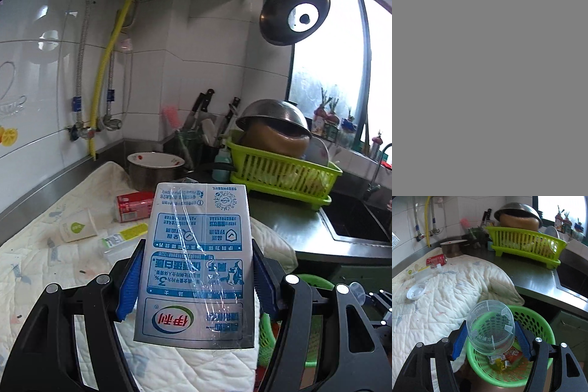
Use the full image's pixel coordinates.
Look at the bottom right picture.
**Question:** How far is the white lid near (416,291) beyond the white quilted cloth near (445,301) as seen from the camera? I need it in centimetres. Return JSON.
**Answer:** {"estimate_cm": 4.0}

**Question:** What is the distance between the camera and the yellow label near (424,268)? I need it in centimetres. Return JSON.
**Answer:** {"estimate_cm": 32.1}

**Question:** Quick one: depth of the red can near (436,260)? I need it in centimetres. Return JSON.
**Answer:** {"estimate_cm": 40.0}

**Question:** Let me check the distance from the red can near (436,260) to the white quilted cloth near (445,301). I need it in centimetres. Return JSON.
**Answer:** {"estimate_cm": 28.8}

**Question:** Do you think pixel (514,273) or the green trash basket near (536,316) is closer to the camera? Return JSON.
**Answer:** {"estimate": "green trash basket near (536,316)"}

